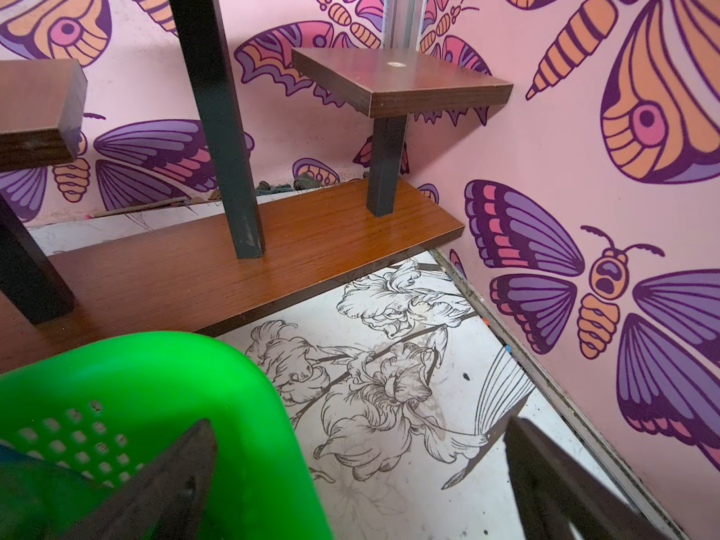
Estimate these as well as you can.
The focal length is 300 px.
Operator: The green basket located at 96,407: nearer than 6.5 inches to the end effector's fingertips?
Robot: Yes.
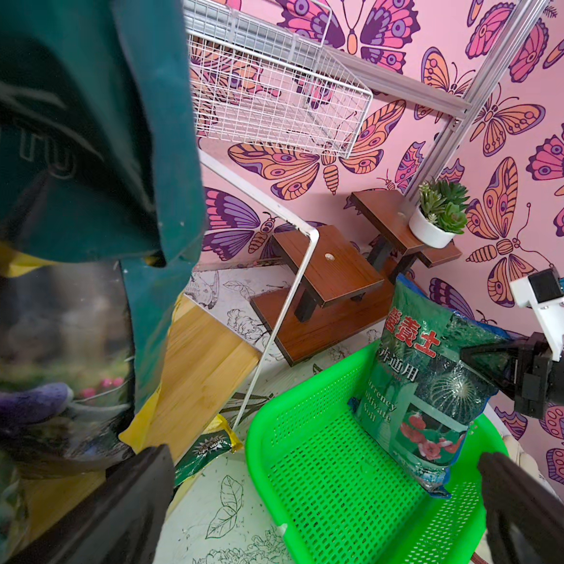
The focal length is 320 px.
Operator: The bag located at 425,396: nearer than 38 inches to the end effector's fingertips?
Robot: Yes.
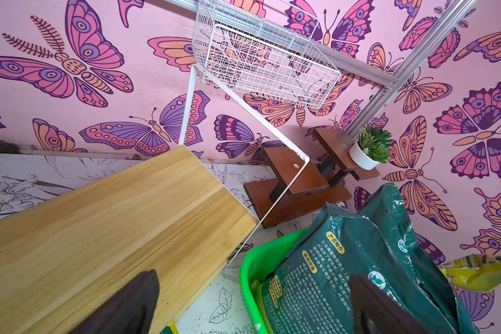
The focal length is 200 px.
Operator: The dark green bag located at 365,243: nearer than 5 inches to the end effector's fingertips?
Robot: No.
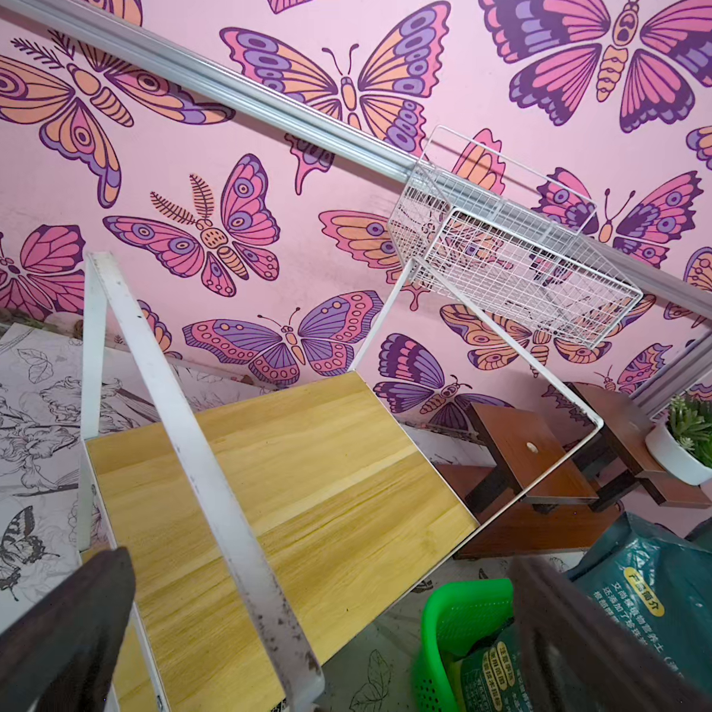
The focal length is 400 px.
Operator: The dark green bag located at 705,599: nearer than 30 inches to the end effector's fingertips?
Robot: Yes.
